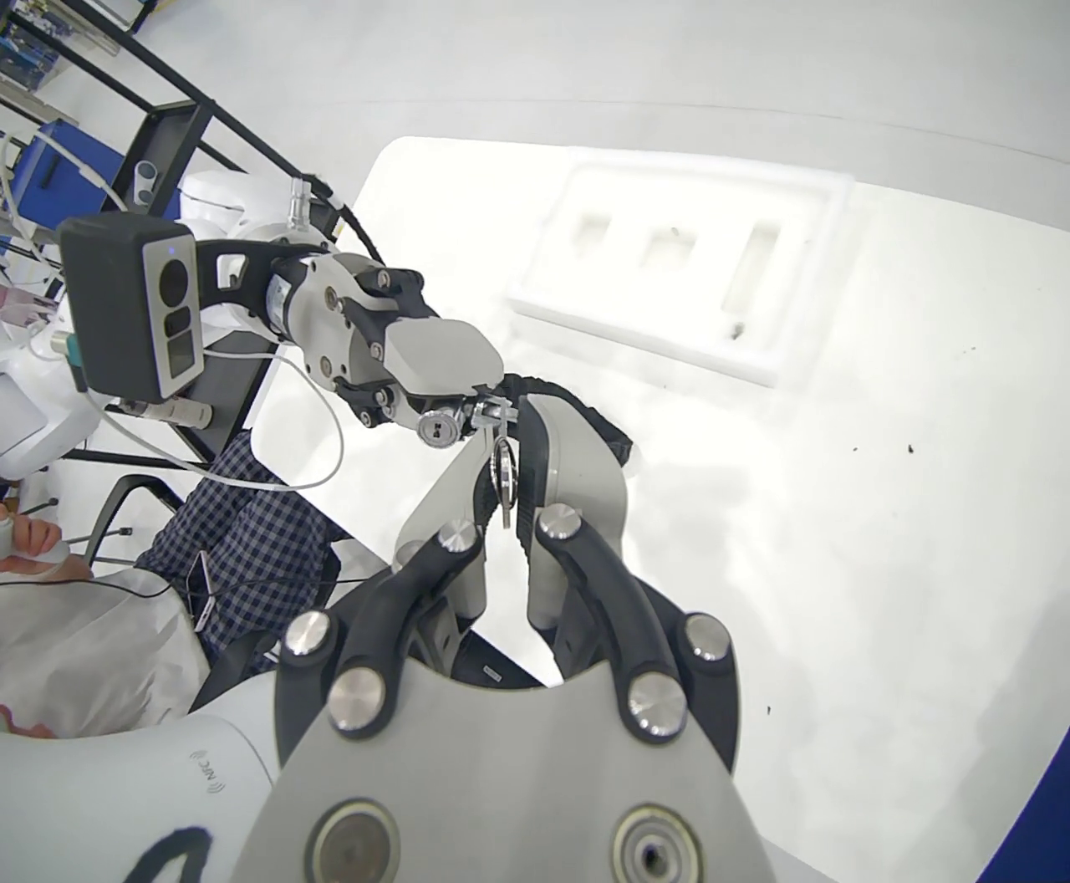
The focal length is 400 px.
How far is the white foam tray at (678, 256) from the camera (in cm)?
43.2
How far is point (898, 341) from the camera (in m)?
0.346
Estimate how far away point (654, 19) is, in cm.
121.4
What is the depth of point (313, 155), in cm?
180.1
